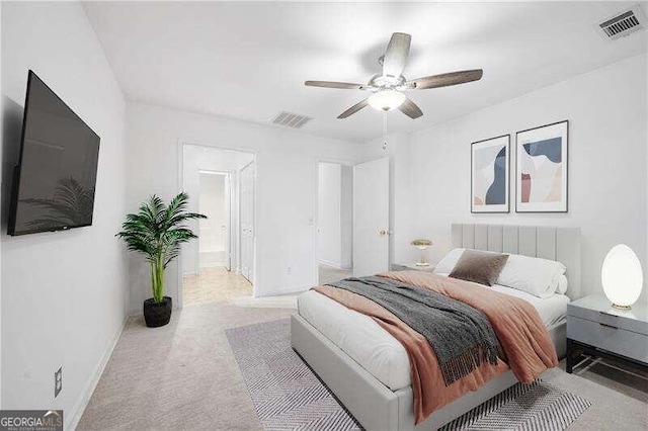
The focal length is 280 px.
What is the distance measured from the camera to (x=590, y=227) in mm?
2754

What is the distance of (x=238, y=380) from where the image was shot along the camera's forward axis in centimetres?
224

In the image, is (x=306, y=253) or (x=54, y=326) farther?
(x=306, y=253)

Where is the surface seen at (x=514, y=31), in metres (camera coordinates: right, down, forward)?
(1.44, -1.38, 2.14)

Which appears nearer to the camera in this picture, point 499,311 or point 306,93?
point 499,311

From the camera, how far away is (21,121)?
132 centimetres

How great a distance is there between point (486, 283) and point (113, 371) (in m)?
3.46

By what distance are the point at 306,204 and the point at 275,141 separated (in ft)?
3.76

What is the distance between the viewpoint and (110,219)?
2801mm

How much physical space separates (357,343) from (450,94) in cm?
292

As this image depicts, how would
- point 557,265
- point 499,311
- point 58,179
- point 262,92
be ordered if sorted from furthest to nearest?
point 262,92, point 557,265, point 499,311, point 58,179

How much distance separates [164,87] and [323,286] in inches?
110

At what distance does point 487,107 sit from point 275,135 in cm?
300

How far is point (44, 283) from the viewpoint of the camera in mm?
1452

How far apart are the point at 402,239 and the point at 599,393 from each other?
282 centimetres

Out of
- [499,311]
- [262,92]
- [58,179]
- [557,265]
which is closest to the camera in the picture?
[58,179]

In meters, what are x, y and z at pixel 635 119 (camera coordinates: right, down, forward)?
(2.74, -0.84, 2.49)

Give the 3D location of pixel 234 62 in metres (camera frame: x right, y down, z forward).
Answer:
(-0.82, -1.41, 2.61)

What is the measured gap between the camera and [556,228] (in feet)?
9.55

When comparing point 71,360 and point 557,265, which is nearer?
point 71,360

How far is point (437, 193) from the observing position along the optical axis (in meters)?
4.29

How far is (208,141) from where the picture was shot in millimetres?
4023

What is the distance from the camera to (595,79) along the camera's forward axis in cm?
271
